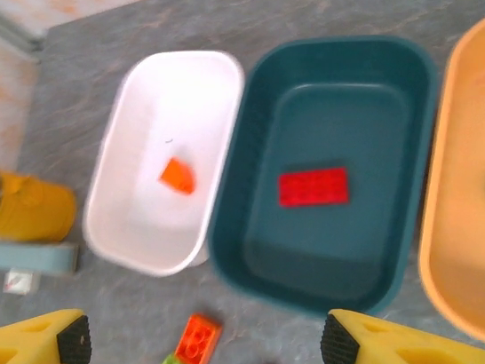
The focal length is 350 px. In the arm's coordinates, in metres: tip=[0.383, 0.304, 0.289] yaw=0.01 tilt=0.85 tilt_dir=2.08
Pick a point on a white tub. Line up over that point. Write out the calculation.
White tub: at (170, 91)
Spot straight below the gripper: (343, 298)
Error right in the picture ≈ -0.181 m
Error up in the picture ≈ 0.255 m
Picture right, in the arm's axes = (cos(yaw), sin(yaw)) = (cos(0.01), sin(0.01)) = (1.000, 0.010)
Picture up, in the arm's axes = (-sin(yaw), cos(yaw)) = (-0.010, 1.000)
Move = error right · picture right + error up · picture up = -0.181 · (1.000, 0.010) + 0.255 · (-0.010, 1.000) = (-0.184, 0.253) m
New position = tip + move = (0.383, 0.304) + (-0.184, 0.253) = (0.199, 0.557) m
Length of the move = √((-0.184)² + 0.253²) = 0.313 m
Lined up already (within 0.02 m)? 0.313 ≥ 0.02, so no
